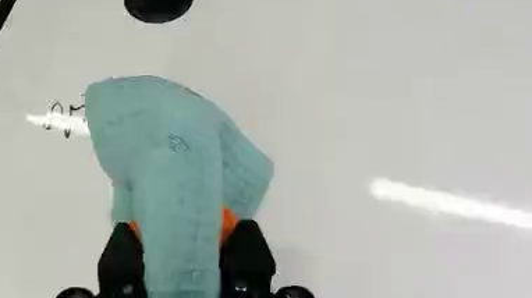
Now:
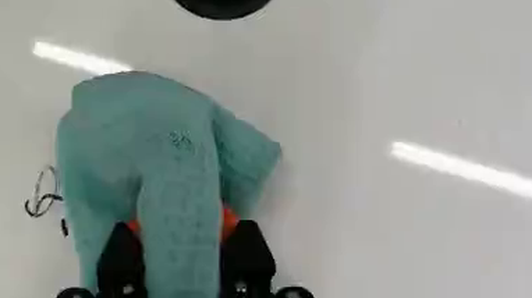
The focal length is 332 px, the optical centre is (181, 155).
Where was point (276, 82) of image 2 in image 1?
[189, 53]
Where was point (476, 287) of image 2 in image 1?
[307, 147]
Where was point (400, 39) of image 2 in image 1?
[258, 27]
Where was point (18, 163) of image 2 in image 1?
[38, 103]
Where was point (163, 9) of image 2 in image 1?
[124, 20]
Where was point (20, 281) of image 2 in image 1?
[38, 164]
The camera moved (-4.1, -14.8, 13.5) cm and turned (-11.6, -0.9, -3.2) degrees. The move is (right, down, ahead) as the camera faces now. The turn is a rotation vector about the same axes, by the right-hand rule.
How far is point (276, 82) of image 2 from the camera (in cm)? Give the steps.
Same point in image 1: (189, 53)
Lens distortion: small
Without the rotation = (189, 53) rotated by (11.6, 0.9, 3.2) degrees = (203, -26)
Disparity in y = -26 - 82 = -108 px
Pixels from centre = -26 - 155 = -181 px
Depth = (focal length · move down - pixels from centre · move ahead) / disparity = (332 · (-14.8) - (-181) · 13.5) / (-108) = (-4913.6 - (-2443.5)) / (-108) = -2470.1 / (-108) = 22.9 cm
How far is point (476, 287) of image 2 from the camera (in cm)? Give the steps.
Same point in image 1: (307, 147)
Lens distortion: too large to triangulate
Depth by eye ≈ 19.6 cm
